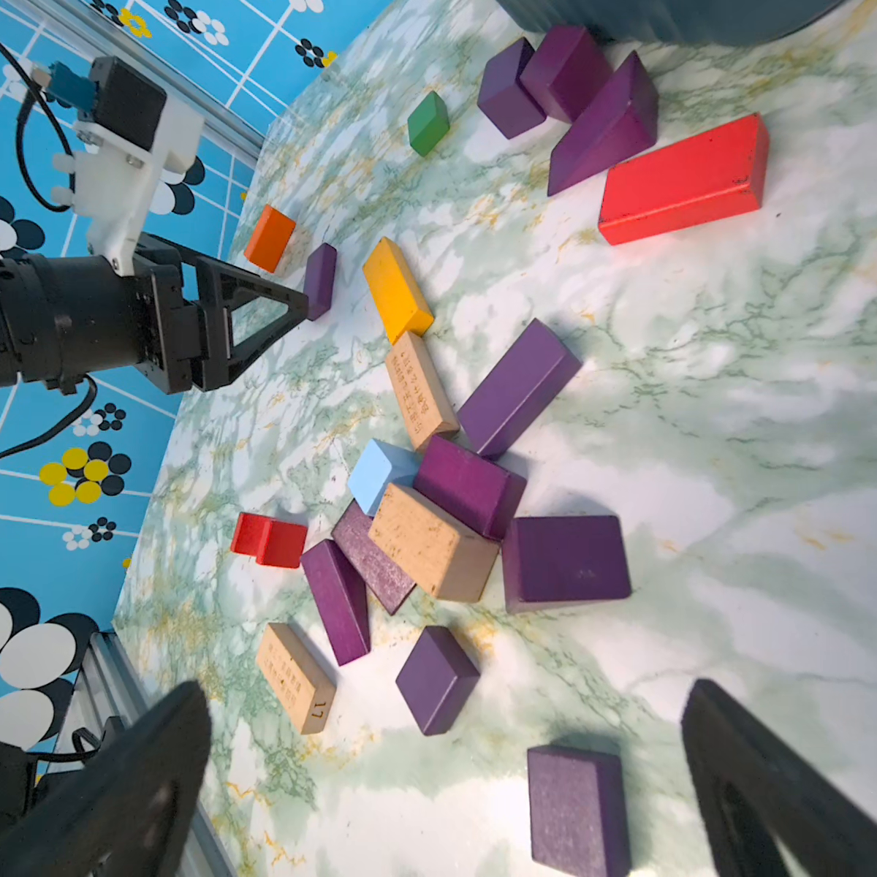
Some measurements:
Operator: Measured against the small green cube at (431, 114), does the red block at (699, 180) sit left or right in the frame?
Robot: Right.
Operator: The purple brick at (538, 367) is the target. Which way does the red block at (699, 180) have to move in the image to reach it, right or left?
Robot: Left.
Operator: Determine if the red block at (699, 180) sits right or left of the tan block at (422, 537) in the picture.
Robot: Right.
Operator: The red block at (699, 180) is staying where it is; to get the small green cube at (431, 114) there, must it go farther from the camera or closer to it?
Robot: Closer.
Operator: Is the small green cube at (431, 114) supposed to come closer to the camera or go farther from the camera to get to the purple brick at (538, 367)?
Robot: Closer.
Operator: Tell me whether the tan block at (422, 537) has to head closer to the camera or farther from the camera to reach the small green cube at (431, 114).
Robot: Farther.
